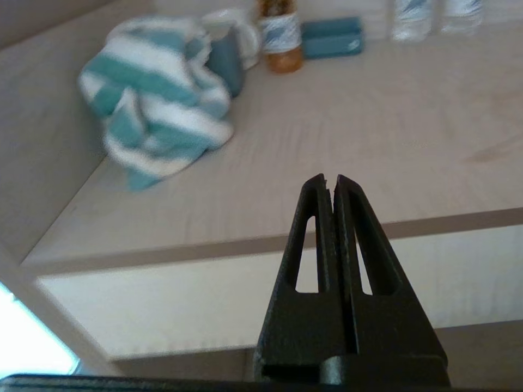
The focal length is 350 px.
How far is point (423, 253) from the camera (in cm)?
29.0
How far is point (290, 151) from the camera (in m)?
0.394
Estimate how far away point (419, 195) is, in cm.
30.8
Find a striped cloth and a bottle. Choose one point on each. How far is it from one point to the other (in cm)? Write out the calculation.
Striped cloth: at (156, 96), depth ≈ 39.3 cm
Bottle: at (281, 34), depth ≈ 55.3 cm
Offset in the image plane ≈ 19.7 cm
Depth offset = 55.3 - 39.3 = 16.0 cm
Straight-line distance = √(offset in the image plane² + depth offset²) = √(19.7² + 16.0²) = 25.4 cm
